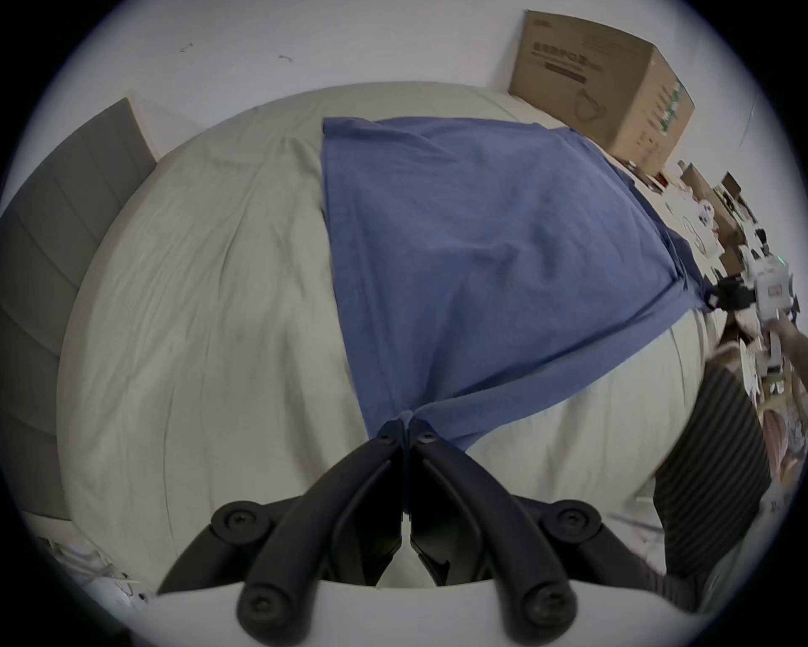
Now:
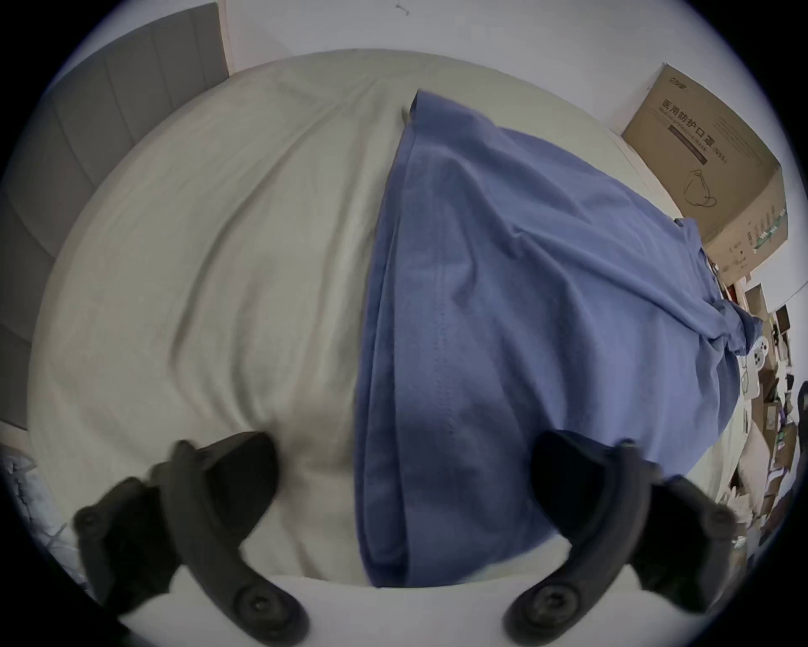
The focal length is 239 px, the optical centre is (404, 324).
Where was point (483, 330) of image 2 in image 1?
[378, 237]
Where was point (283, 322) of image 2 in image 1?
[280, 271]
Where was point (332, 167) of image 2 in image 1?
[280, 198]
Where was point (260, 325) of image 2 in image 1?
[268, 277]
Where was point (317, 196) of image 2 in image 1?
[278, 214]
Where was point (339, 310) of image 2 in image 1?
[307, 256]
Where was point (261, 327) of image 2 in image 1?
[270, 278]
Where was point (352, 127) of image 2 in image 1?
[282, 172]
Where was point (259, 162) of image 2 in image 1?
[233, 210]
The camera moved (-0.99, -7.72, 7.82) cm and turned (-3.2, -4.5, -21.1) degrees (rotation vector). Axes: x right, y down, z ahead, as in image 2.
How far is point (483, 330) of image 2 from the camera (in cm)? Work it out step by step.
Match in image 1: (378, 237)
Lens distortion: small
With the camera's turn undone = (378, 237) rotated by (3.2, 4.5, 21.1) degrees = (432, 222)
Shift in y = 222 - 330 = -108 px
Pixels from centre = 222 - 324 = -102 px
Depth = (focal length · move down - pixels from centre · move ahead) / shift = (239 · (-7.72) - (-102) · 7.82) / (-108) = (-1845.08 - (-797.64)) / (-108) = -1047.44 / (-108) = 9.7 cm
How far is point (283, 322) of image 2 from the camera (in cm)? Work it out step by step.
Match in image 1: (280, 271)
Lens distortion: too large to triangulate
Estimated depth ≈ 8.8 cm
